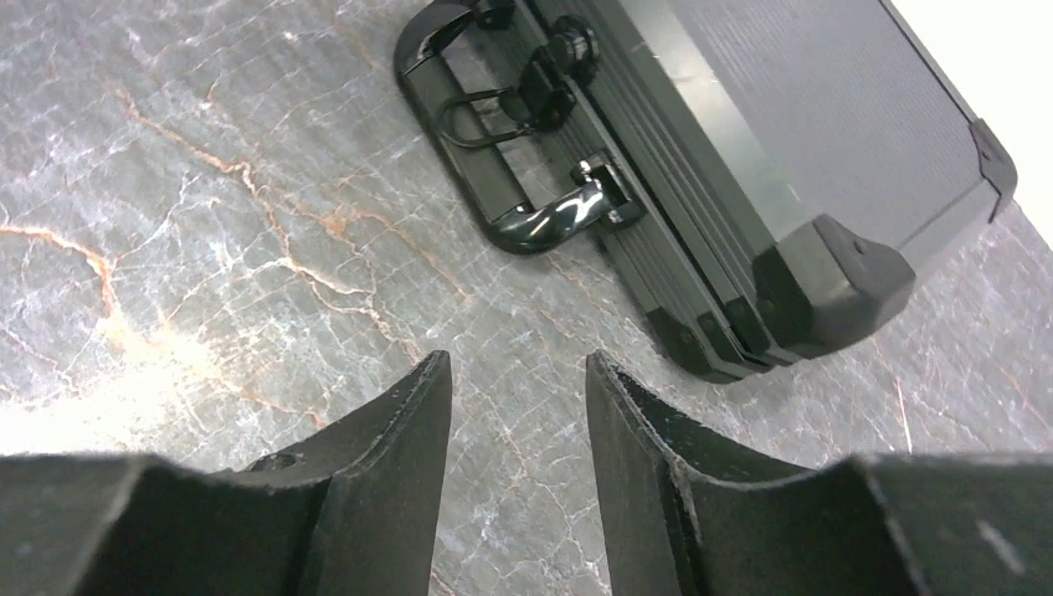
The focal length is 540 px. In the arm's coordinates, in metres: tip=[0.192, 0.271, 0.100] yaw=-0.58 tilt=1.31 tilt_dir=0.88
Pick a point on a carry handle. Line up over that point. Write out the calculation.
Carry handle: pixel (528, 230)
Going straight down, the gripper lands at: (438, 418)
Error right in the image ~ 0.031 m
Error up in the image ~ 0.084 m
Image right, in the arm's axes = (cos(yaw), sin(yaw)) = (cos(-0.58), sin(-0.58)) = (0.836, -0.548)
Image up, in the arm's axes = (-sin(yaw), cos(yaw)) = (0.548, 0.836)
Move = error right * image right + error up * image up = 0.031 * (0.836, -0.548) + 0.084 * (0.548, 0.836) = (0.072, 0.053) m
Target = tip + move = (0.192, 0.271) + (0.072, 0.053) = (0.264, 0.324) m
Length of the move = sqrt(0.072**2 + 0.053**2) = 0.089 m
Lined up before moving (within 0.02 m)? 0.089 >= 0.02, so no
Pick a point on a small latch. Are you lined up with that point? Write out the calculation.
Small latch: pixel (539, 102)
Going straight down, the gripper lands at: (438, 418)
Error right in the image ~ 0.029 m
Error up in the image ~ 0.143 m
Image right, in the arm's axes = (cos(yaw), sin(yaw)) = (cos(-0.58), sin(-0.58)) = (0.836, -0.548)
Image up, in the arm's axes = (-sin(yaw), cos(yaw)) = (0.548, 0.836)
Move = error right * image right + error up * image up = 0.029 * (0.836, -0.548) + 0.143 * (0.548, 0.836) = (0.103, 0.104) m
Target = tip + move = (0.192, 0.271) + (0.103, 0.104) = (0.295, 0.375) m
Length of the move = sqrt(0.103**2 + 0.104**2) = 0.146 m
Lined up (within 0.02 m)? 0.146 >= 0.02, so no
